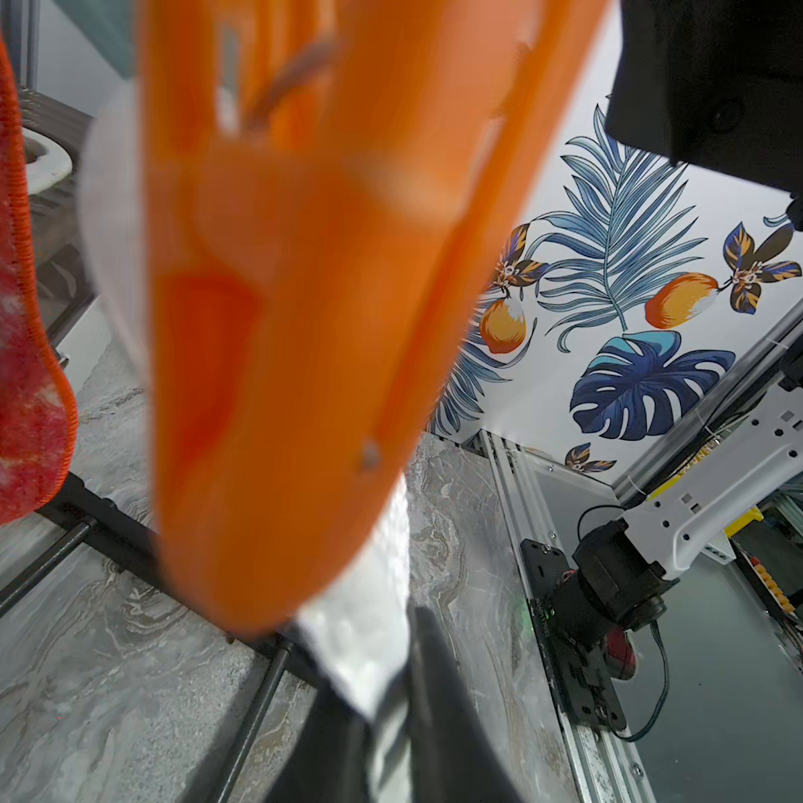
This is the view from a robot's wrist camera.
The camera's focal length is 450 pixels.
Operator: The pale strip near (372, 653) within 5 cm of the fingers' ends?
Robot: Yep.
